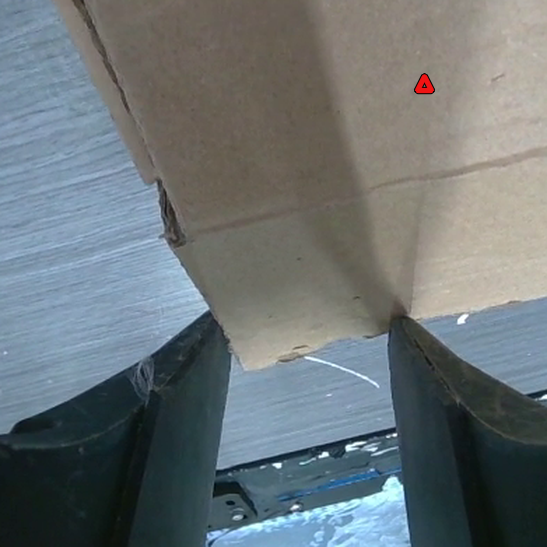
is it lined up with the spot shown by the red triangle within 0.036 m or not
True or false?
False

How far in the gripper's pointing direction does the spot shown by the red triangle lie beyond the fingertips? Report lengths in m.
0.006

